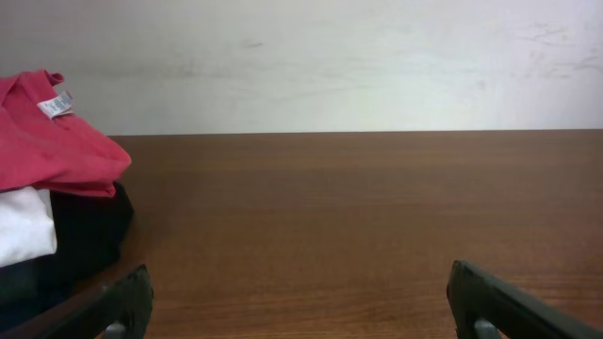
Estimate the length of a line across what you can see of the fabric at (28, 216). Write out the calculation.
Actual size: about 5.9 cm
Edge pixels: (28, 186), (28, 259)
Size in pixels = 259 - 186 = 73 px
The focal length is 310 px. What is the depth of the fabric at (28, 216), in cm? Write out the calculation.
Depth = focal length * actual size / size in pixels = 310 * 5.9 / 73 = 25.1 cm
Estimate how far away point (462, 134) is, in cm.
63.0
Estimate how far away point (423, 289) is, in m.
0.298
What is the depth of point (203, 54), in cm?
54.3
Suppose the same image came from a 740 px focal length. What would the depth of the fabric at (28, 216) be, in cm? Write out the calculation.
Depth = focal length * actual size / size in pixels = 740 * 5.9 / 73 = 59.8 cm
